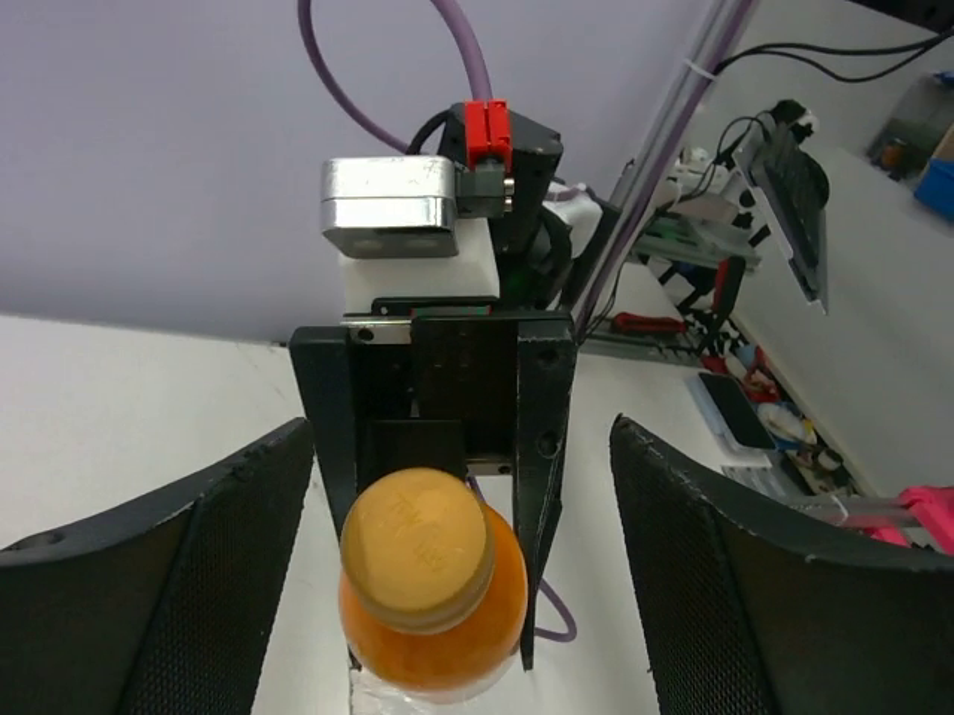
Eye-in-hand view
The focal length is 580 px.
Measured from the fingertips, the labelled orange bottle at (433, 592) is 33 millimeters away.
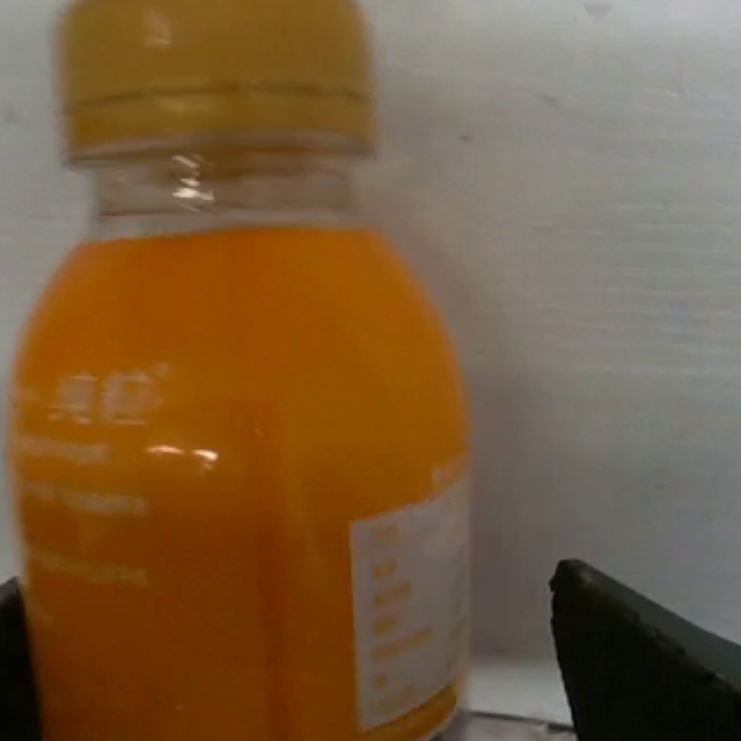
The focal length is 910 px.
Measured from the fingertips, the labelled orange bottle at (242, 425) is 62 millimeters away.
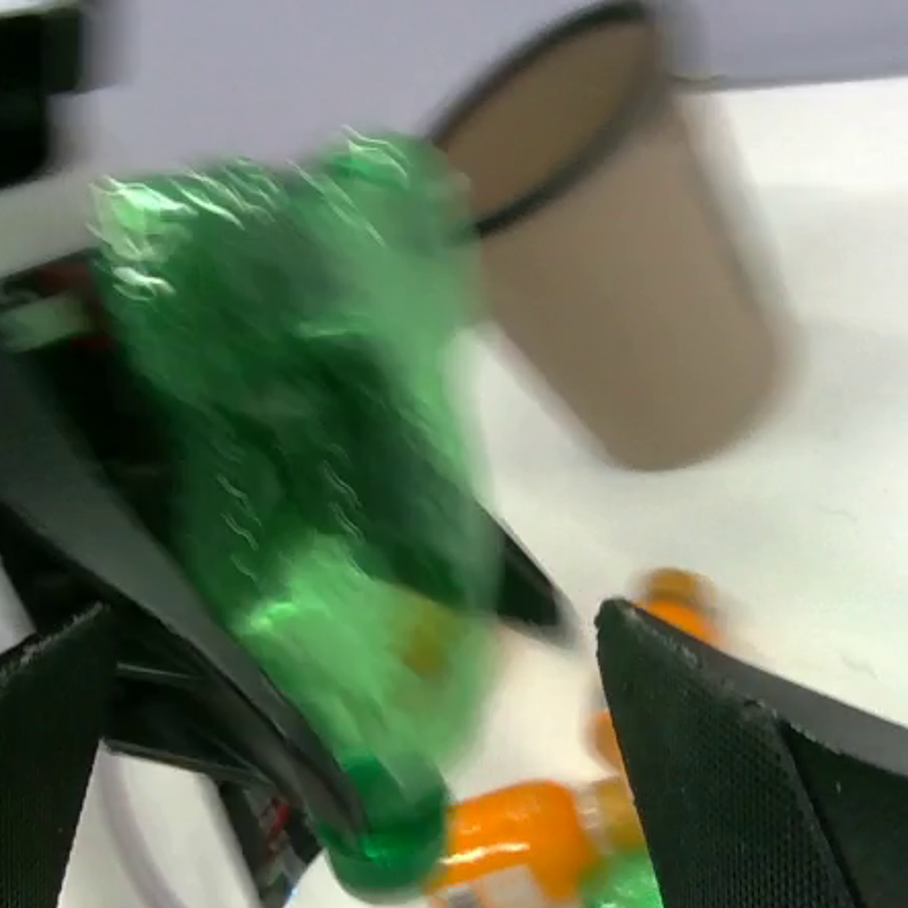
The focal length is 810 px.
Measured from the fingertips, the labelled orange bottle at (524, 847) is 321 millimeters away.
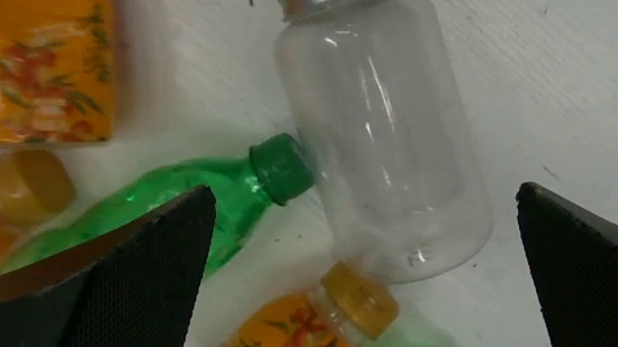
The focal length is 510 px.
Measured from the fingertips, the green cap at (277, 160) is 90 millimeters away.
